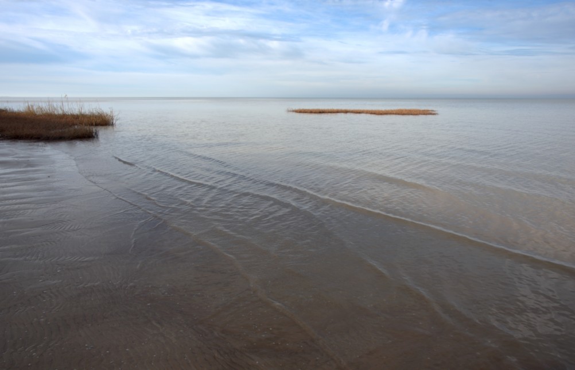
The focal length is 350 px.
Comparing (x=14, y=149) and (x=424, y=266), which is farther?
(x=14, y=149)

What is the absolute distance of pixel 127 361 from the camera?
12.1 ft

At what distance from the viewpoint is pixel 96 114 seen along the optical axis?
113ft

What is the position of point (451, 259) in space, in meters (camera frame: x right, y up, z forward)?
(2.99, -1.36, 6.32)

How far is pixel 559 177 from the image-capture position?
1284cm

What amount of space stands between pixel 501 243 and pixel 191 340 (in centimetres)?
626

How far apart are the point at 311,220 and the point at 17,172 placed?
10906 mm

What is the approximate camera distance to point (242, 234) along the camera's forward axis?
287 inches

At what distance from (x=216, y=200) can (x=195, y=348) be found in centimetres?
611

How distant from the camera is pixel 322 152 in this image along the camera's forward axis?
61.3 feet

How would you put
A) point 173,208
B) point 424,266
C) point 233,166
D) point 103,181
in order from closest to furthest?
1. point 424,266
2. point 173,208
3. point 103,181
4. point 233,166

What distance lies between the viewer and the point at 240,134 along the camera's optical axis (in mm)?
27719

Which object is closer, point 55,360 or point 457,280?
point 55,360

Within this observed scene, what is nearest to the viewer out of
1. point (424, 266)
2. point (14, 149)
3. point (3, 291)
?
point (3, 291)

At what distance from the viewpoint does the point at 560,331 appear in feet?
14.5

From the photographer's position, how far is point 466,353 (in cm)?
403

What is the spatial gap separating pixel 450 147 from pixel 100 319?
67.8 ft

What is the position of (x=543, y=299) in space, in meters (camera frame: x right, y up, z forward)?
(3.79, -1.69, 5.15)

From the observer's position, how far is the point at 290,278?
554cm

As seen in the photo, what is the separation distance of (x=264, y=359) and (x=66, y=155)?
56.6 feet

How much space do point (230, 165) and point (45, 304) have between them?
35.6 ft

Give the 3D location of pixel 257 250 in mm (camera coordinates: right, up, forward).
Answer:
(-564, -1229, 6512)
